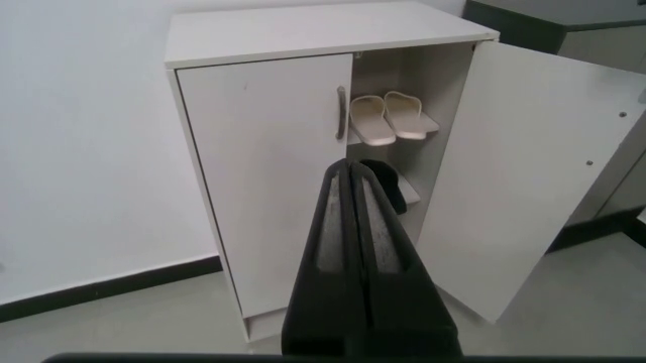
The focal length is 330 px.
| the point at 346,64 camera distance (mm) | 455 |
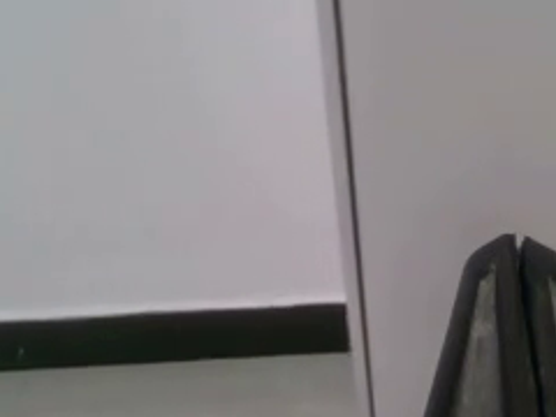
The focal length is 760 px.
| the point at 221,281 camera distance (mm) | 825 |
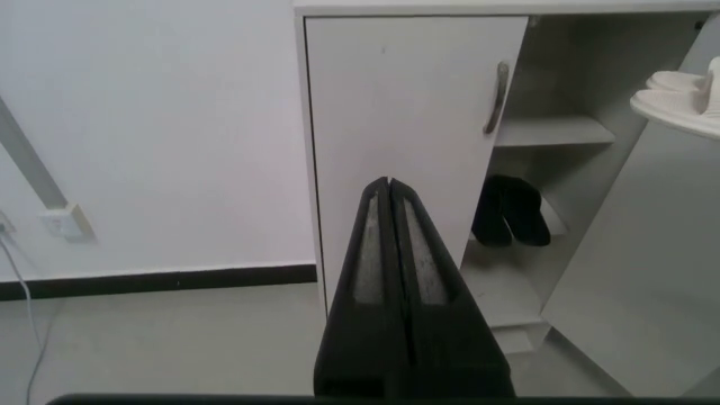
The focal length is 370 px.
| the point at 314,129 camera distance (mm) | 431 |
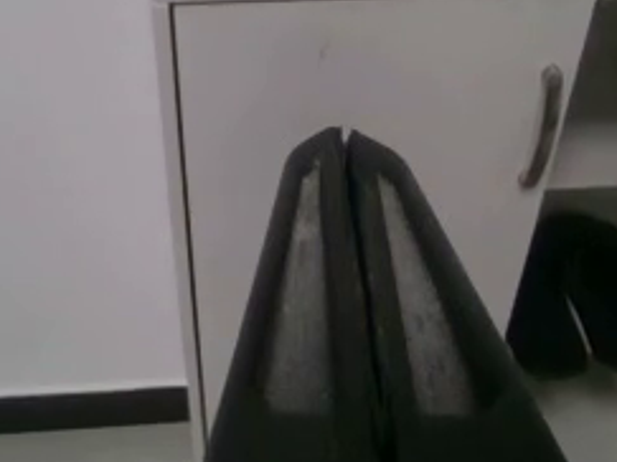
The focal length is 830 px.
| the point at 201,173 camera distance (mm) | 490 |
